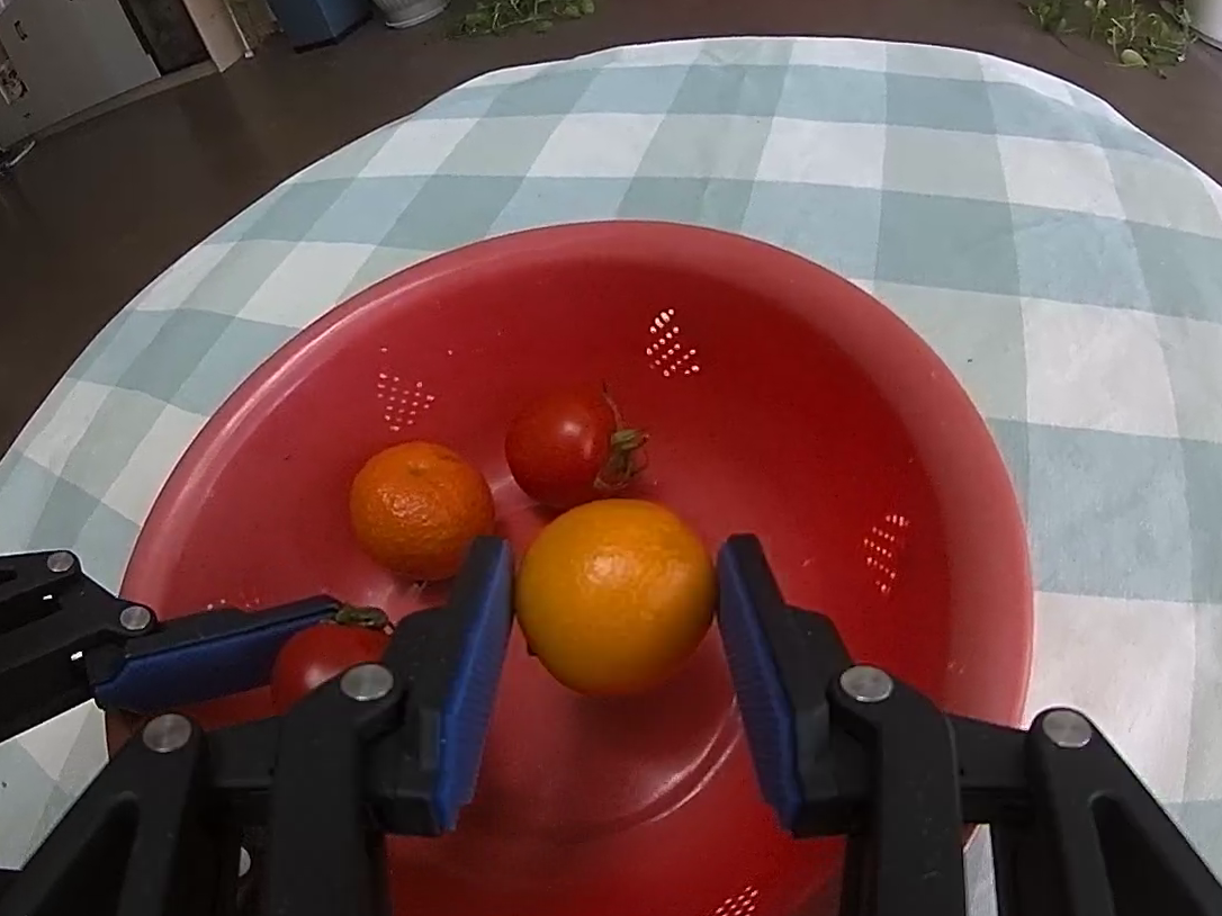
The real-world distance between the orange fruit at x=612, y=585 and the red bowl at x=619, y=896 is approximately 2.8 in.
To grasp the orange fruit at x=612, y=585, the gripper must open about 1.4 in.
